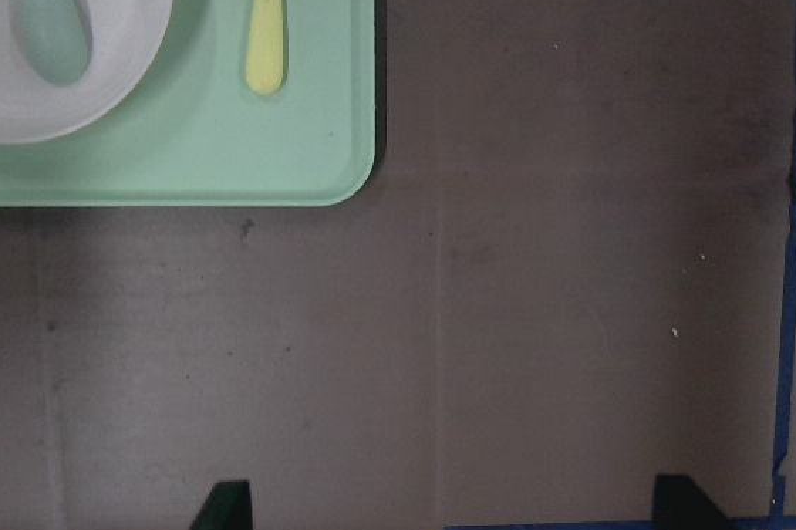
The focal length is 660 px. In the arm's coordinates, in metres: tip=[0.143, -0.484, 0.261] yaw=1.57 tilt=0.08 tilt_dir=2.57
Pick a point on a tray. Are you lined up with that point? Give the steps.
Tray: pixel (192, 138)
Spot straight below the gripper: (405, 330)
Error right in the picture: about -0.128 m
Error up in the picture: about 0.124 m
Picture right, in the arm's axes = (cos(yaw), sin(yaw)) = (cos(1.57), sin(1.57)) = (0.001, 1.000)
Picture up, in the arm's axes = (-sin(yaw), cos(yaw)) = (-1.000, 0.001)
Move = error right * picture right + error up * picture up = -0.128 * (0.001, 1.000) + 0.124 * (-1.000, 0.001) = (-0.124, -0.128) m
Goal = tip + move = (0.143, -0.484) + (-0.124, -0.128) = (0.019, -0.612) m
Distance to move = sqrt((-0.124)^2 + (-0.128)^2) = 0.178 m
Lined up (within 0.02 m)? 0.178 >= 0.02, so no
